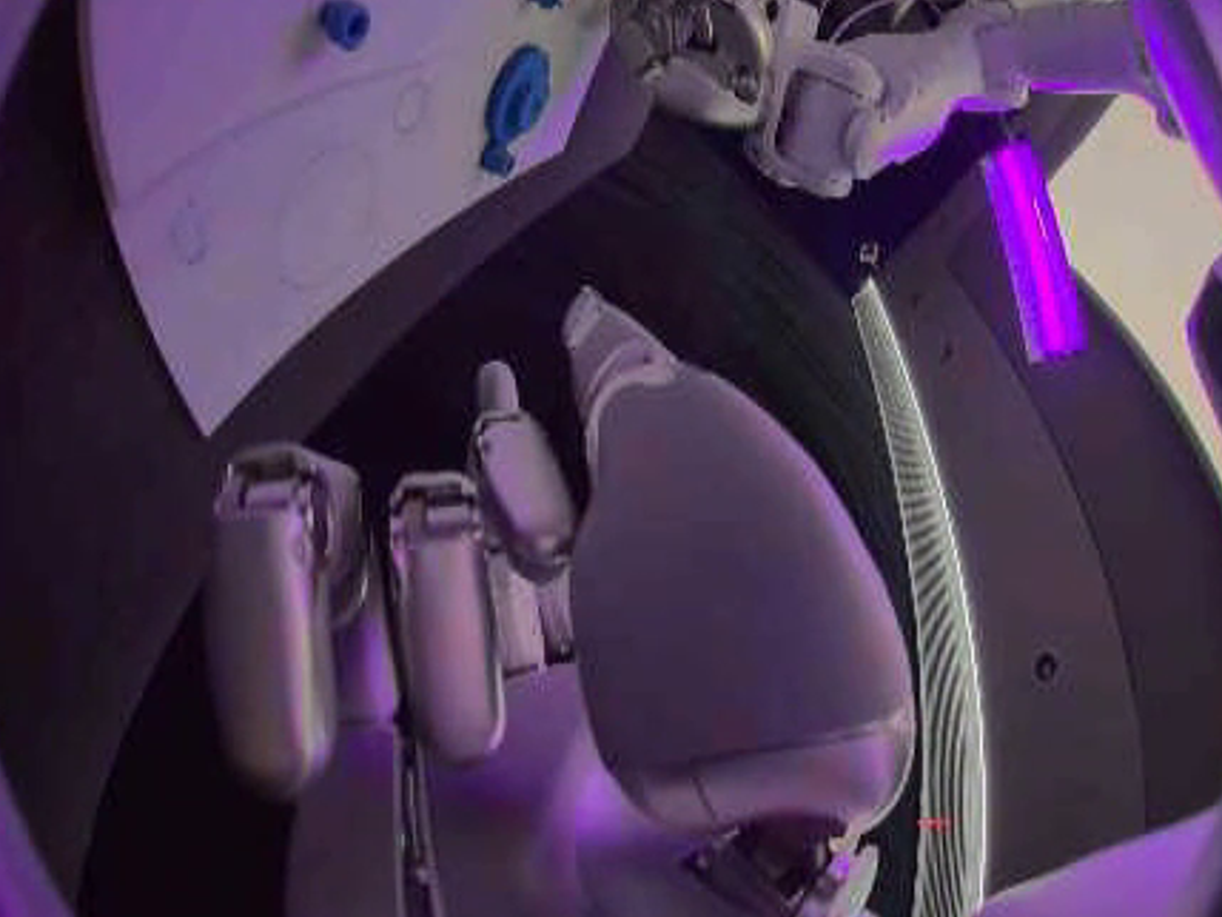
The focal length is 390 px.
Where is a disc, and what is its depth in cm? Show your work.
Location: (519, 95)
Opposite edges: (483, 166), (542, 49)
Size in the image = √((542 − 483)² + (166 − 49)²) = 131 px
Physical size ≈ 8.0 cm
Distance = focal length × physical size / size in the image = 390 × 8.0 / 131 = 23.8 cm
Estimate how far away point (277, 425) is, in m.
0.188
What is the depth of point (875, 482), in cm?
162.8
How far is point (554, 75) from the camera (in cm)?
26.7
